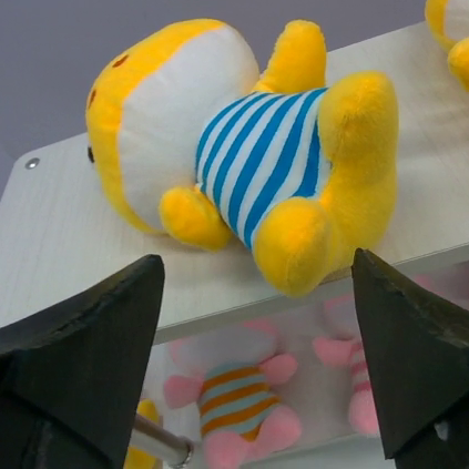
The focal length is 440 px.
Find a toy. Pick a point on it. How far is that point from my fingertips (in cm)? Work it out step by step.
Where the fingertips would meet: at (257, 262), depth ~ 14.9 cm
Toy: at (212, 150), depth ~ 20.3 cm
Ahead = object depth - fingertip depth = 20.3 - 14.9 = 5.4 cm
Right of the fingertips ~ -2.3 cm
Down from the fingertips ~ -4.5 cm
Total distance = sqrt(ahead**2 + right**2 + down**2) = sqrt(5.4**2 + (-2.3)**2 + (-4.5)**2) = 7.4 cm
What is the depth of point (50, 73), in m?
0.548
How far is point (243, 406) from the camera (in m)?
0.405
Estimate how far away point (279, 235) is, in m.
0.159
